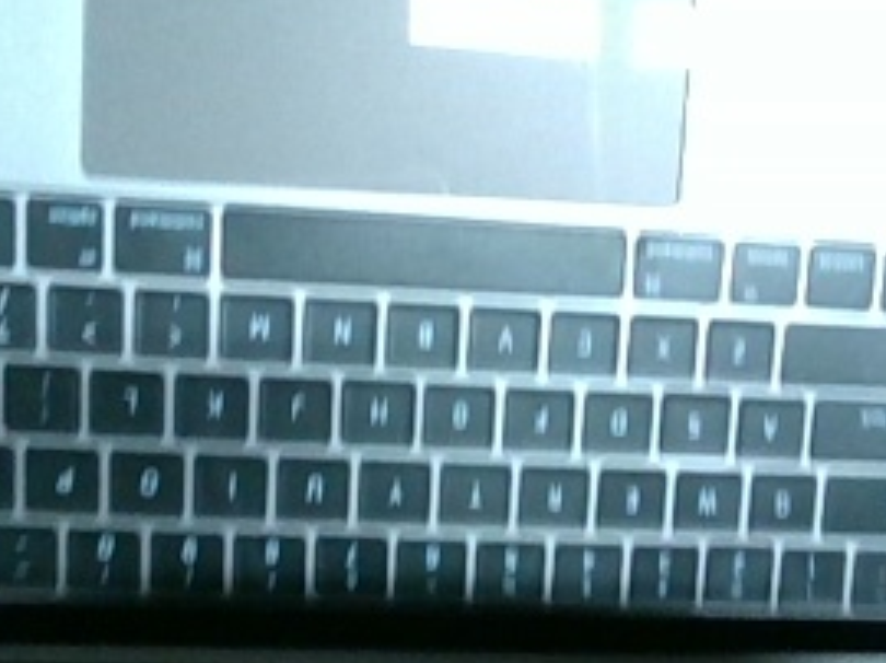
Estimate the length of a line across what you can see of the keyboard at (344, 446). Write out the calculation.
Physical size ≈ 9.1 cm
Endpoints: (339, 603), (352, 213)
Size in the image = sqrt((352 - 339)^2 + (603 - 213)^2) = 390 px
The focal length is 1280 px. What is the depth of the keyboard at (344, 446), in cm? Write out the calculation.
Depth = focal length * physical size / size in the image = 1280 * 9.1 / 390 = 29.9 cm
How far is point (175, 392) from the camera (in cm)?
28.7
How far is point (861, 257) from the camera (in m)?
0.302
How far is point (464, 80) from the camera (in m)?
0.285
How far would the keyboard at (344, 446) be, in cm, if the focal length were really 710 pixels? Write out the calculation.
Depth = focal length * physical size / size in the image = 710 * 9.1 / 390 = 16.6 cm
